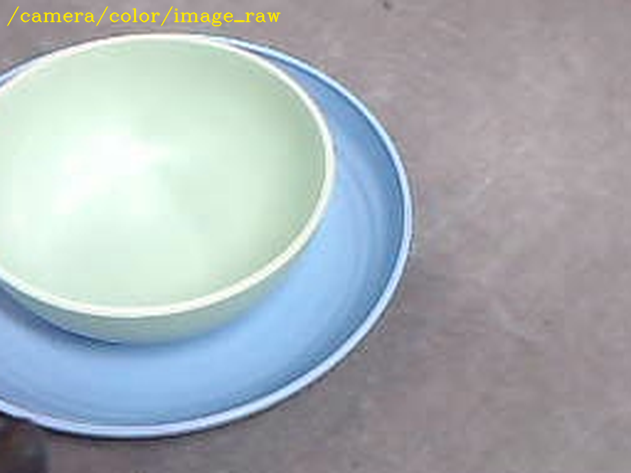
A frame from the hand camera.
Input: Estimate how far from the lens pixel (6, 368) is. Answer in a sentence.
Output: Along the camera's viewing axis, pixel (6, 368) is 0.438 metres out.
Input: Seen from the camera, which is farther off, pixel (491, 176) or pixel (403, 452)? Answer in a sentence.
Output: Seen from the camera, of pixel (491, 176) and pixel (403, 452) the further one is pixel (491, 176).
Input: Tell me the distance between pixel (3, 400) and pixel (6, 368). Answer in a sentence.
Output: Measured in 3D, the distance from pixel (3, 400) to pixel (6, 368) is 0.014 metres.
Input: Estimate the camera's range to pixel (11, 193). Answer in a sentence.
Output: From the viewpoint of this photo, pixel (11, 193) is 0.473 metres away.
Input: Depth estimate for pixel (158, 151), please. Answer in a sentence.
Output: Pixel (158, 151) is at a depth of 0.501 metres.
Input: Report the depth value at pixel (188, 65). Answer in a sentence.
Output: Seen from the camera, pixel (188, 65) lies at a depth of 0.490 metres.
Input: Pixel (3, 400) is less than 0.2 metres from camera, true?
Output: Nope
